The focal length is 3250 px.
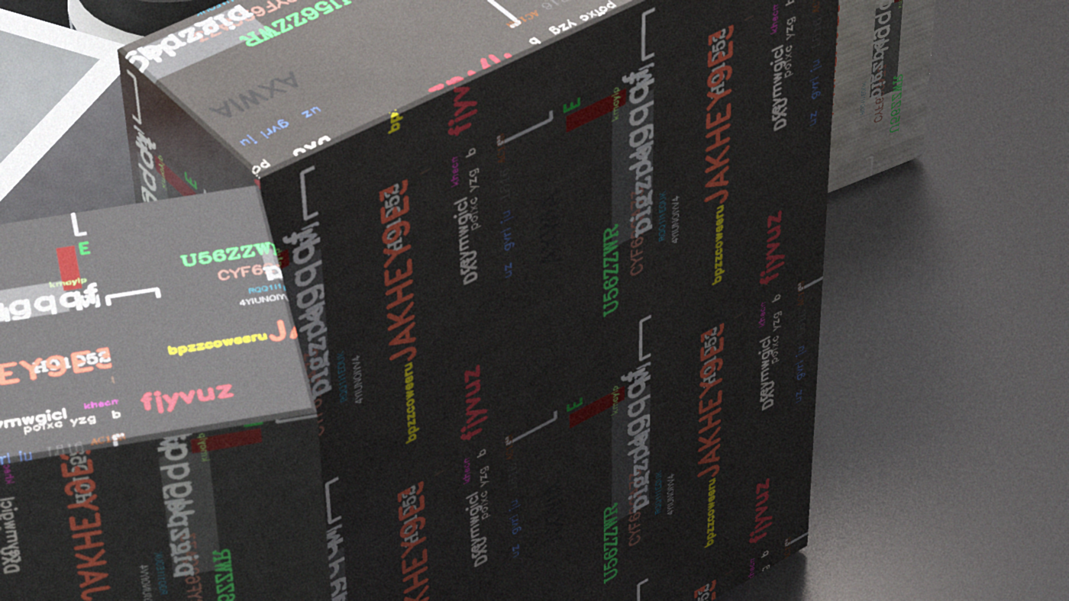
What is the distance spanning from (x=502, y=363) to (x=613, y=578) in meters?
0.097

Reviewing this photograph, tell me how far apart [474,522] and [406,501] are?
2.6cm

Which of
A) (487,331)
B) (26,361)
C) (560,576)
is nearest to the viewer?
(26,361)

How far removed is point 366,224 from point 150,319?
0.079 m

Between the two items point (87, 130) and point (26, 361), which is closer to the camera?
point (26, 361)

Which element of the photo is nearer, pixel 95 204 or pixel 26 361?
pixel 26 361

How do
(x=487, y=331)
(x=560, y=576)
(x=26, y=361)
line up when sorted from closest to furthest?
(x=26, y=361), (x=487, y=331), (x=560, y=576)

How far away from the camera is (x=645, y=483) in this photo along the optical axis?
0.803m

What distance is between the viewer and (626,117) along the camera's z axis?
723 mm

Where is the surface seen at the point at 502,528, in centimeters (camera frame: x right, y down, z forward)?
(-0.8, 5.4, 77.7)

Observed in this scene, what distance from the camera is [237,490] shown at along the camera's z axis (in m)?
0.611

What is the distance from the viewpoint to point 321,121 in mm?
674

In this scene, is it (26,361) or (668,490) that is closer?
(26,361)

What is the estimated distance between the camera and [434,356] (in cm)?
72.6

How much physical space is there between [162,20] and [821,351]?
217 millimetres

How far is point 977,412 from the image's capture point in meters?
0.907

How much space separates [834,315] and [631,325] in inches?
7.27

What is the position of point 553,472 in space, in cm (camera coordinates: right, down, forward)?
(0.4, 4.1, 77.7)

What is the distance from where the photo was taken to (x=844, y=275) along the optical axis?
952 mm

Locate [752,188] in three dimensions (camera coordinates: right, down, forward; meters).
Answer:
(0.051, -0.027, 0.766)

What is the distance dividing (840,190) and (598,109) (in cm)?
27.7

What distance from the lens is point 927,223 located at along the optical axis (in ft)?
3.179

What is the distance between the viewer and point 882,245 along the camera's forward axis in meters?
0.962
